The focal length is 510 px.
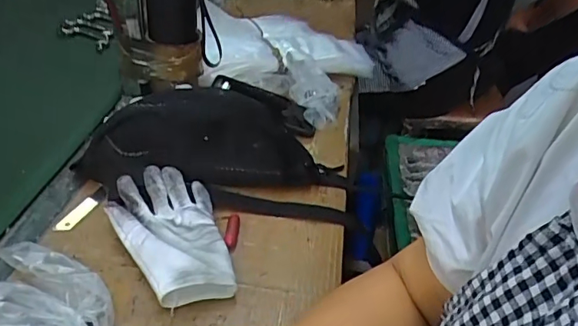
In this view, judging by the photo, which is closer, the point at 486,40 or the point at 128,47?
the point at 128,47

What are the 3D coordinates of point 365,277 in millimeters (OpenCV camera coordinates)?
(62, 93, 412)

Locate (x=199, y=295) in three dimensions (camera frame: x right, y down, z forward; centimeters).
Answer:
(-8.3, 12.3, 47.1)

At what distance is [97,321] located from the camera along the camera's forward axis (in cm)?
43.4

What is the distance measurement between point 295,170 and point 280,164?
0.070 ft

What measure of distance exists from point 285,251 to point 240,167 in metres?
0.12

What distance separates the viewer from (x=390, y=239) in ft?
2.80

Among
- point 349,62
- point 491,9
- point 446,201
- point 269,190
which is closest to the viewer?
point 446,201

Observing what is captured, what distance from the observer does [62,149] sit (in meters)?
1.06

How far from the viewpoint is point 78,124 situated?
977mm

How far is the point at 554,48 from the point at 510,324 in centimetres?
115.5

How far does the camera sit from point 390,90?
111.6 centimetres

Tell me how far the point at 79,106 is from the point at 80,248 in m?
0.47

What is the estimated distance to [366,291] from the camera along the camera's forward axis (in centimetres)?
39.1

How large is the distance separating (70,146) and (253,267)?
0.70 metres

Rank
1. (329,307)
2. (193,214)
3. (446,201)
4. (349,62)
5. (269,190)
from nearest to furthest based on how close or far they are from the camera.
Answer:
1. (446,201)
2. (329,307)
3. (193,214)
4. (269,190)
5. (349,62)

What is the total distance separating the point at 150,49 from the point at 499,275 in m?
0.59

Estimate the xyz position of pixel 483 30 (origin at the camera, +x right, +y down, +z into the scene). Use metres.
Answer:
(0.404, -0.276, 1.056)

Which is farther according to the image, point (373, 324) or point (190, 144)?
point (190, 144)

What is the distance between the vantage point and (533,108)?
0.28m

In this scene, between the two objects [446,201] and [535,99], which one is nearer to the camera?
[535,99]

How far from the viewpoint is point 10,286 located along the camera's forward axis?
0.44 meters

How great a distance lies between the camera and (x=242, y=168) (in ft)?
1.99
